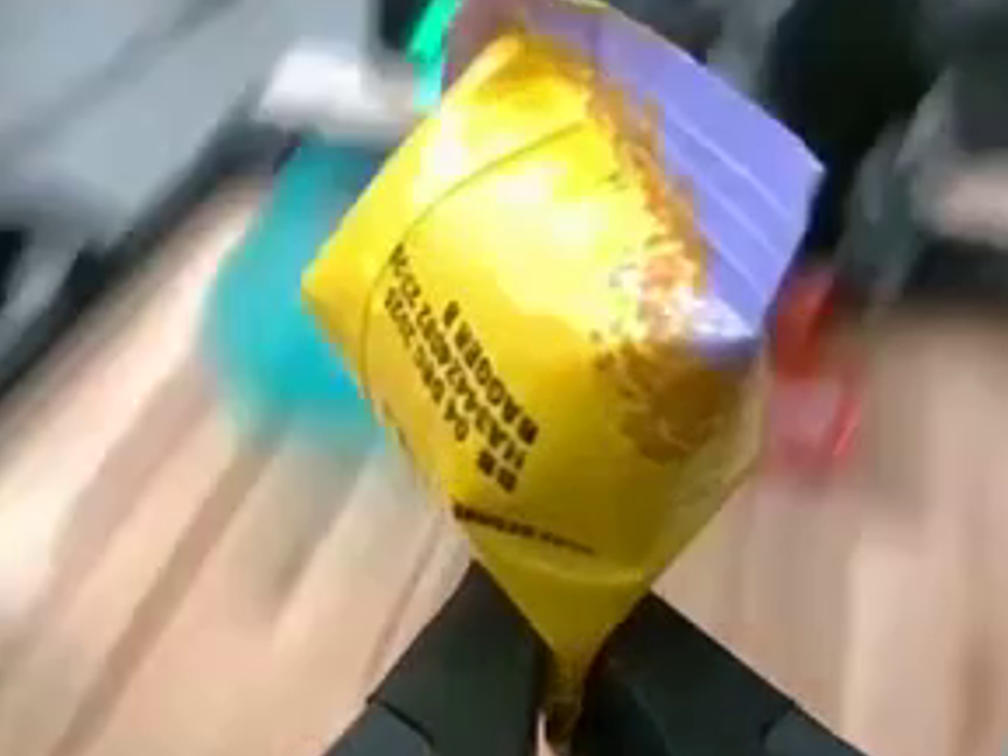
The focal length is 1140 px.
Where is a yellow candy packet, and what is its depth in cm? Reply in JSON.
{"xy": [547, 274], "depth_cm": 8.5}
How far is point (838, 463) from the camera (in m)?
0.55
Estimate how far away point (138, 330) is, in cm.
62.2
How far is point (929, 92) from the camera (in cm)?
58.8
